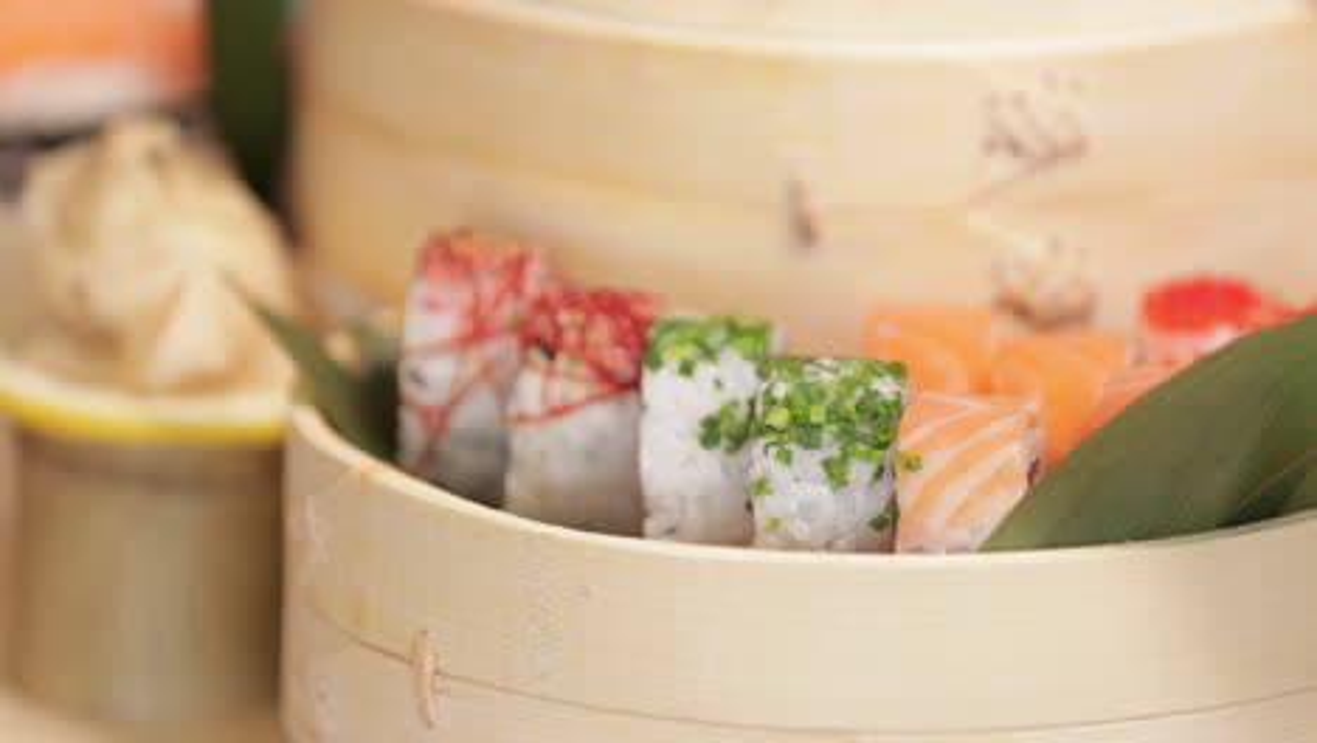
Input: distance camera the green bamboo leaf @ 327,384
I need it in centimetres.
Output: 68.8 cm
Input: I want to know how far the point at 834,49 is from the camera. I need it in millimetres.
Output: 690 mm
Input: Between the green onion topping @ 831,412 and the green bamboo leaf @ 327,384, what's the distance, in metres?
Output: 0.121 m
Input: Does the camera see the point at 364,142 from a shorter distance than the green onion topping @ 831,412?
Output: no
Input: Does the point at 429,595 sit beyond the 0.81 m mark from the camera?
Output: no
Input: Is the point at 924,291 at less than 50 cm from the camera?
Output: no
